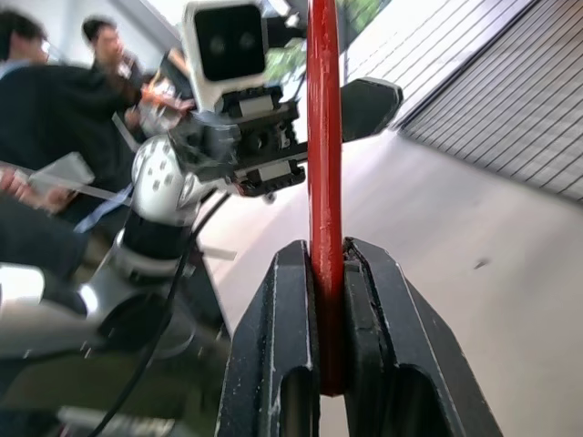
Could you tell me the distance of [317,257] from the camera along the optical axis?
77mm

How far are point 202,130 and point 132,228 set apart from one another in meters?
0.152

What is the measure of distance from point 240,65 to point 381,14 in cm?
60.7

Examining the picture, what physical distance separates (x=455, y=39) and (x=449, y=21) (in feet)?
0.202

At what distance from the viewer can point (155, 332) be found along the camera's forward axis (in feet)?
1.029

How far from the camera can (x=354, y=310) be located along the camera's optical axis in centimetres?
6.8

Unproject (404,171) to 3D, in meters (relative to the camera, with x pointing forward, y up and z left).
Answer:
(0.334, 0.043, -0.108)

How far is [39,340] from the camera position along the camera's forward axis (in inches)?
9.91

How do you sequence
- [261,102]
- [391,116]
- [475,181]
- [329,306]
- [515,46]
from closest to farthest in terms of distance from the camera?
[329,306], [391,116], [261,102], [475,181], [515,46]

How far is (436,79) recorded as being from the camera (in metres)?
0.388

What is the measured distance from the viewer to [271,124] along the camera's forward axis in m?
0.202

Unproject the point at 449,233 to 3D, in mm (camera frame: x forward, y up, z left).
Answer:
(257, -11, -116)

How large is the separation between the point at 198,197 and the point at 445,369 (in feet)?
0.840

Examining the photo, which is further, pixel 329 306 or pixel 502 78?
pixel 502 78

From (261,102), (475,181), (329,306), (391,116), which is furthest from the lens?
(475,181)

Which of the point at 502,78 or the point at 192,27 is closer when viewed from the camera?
the point at 192,27

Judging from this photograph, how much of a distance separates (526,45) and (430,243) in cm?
21.0

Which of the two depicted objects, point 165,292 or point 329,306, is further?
point 165,292

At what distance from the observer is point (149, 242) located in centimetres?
29.6

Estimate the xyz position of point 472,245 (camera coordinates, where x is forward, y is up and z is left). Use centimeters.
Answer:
(23.8, -1.8, -12.3)

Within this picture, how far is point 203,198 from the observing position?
1.007 feet

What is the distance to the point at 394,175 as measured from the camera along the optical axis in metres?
0.341

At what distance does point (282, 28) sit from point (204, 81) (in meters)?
0.059
